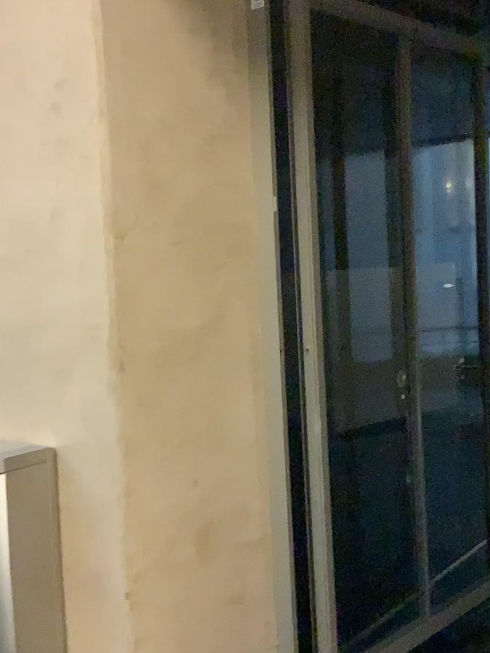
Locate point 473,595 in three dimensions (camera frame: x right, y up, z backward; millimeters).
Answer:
(1028, -1213, -4022)

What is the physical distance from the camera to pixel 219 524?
2.94 metres

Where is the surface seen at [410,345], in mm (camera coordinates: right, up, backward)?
(669, -78, -3587)

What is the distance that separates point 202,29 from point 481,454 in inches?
93.6

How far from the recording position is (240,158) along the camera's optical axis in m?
2.97

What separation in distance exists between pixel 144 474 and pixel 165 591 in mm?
387

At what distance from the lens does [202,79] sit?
113 inches

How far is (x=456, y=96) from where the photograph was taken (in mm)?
3971

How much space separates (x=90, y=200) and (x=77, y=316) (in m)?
0.36

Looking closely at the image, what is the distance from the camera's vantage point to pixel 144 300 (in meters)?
2.74

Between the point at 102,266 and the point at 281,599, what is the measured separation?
4.35 feet

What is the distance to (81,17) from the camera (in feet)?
8.53

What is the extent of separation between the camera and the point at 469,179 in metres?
4.03

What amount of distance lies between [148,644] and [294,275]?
131 centimetres

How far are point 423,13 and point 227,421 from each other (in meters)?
1.89

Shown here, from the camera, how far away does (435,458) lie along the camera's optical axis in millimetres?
3871

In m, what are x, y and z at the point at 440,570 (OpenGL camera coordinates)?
(0.85, -1.07, -3.90)

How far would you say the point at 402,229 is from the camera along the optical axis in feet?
11.4
